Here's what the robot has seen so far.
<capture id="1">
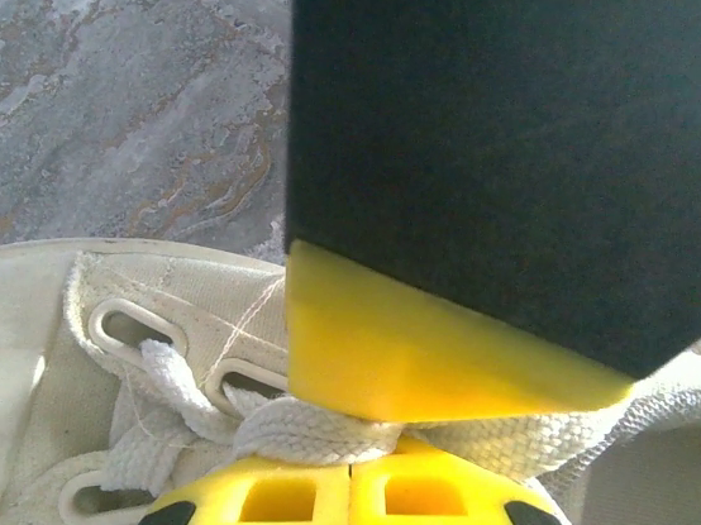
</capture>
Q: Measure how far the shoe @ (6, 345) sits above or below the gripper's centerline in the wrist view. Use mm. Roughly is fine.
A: up by 9 mm
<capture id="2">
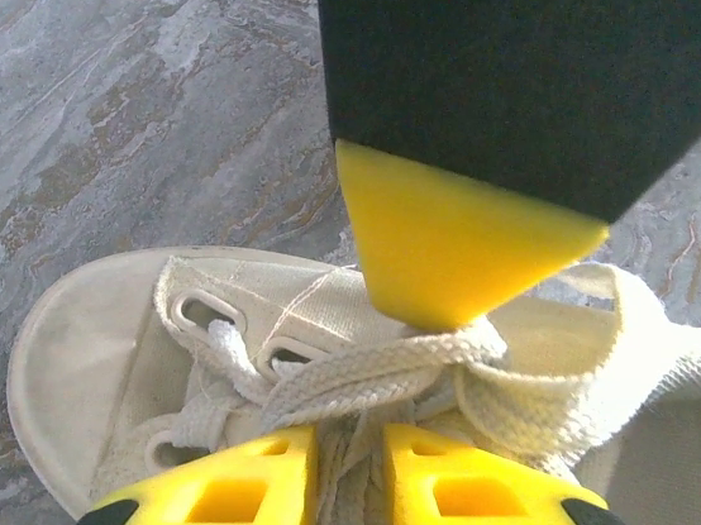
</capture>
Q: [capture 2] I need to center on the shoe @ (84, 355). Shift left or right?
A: left
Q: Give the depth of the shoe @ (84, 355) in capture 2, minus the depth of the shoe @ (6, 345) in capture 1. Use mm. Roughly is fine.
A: 28 mm
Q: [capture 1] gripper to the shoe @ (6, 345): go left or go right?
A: left
